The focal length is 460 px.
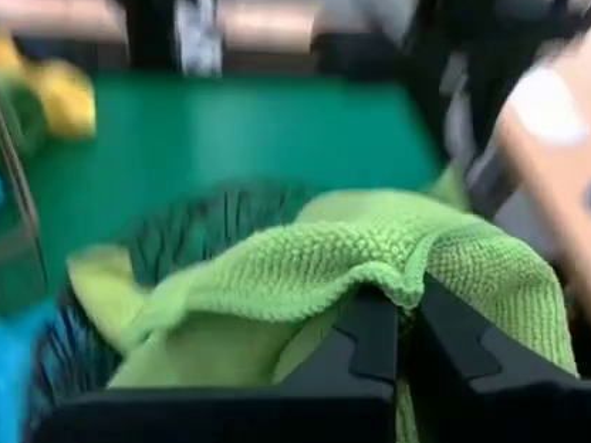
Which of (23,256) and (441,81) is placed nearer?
(441,81)

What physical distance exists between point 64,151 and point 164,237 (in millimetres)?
220

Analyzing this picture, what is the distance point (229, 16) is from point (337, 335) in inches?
29.12

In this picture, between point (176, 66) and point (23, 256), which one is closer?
point (23, 256)

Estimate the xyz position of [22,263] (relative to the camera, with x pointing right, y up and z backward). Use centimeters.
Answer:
(-25.0, -3.9, -45.2)

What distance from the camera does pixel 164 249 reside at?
40.1 centimetres

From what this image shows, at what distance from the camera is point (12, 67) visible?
46.4 centimetres

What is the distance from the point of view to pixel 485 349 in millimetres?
64

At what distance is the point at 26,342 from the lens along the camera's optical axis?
1.186 ft

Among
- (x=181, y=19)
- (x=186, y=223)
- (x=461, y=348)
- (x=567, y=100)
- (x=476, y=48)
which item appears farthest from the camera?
(x=567, y=100)

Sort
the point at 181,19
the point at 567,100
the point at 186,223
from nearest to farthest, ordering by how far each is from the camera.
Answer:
the point at 186,223, the point at 181,19, the point at 567,100

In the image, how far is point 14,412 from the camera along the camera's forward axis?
31.4 cm

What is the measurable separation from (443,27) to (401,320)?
0.247 meters

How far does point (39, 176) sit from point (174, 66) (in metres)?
0.219

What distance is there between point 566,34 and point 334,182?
35.5 cm

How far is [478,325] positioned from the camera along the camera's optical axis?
71mm

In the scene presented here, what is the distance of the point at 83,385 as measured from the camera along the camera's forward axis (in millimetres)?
323

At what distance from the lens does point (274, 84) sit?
660 millimetres

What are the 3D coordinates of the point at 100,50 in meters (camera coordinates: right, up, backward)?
(-0.255, 0.227, -0.636)

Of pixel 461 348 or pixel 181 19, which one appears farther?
pixel 181 19

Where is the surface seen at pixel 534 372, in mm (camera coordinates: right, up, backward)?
(31, -20, -57)

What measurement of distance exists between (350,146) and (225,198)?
257mm

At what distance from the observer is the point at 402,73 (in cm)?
28.2
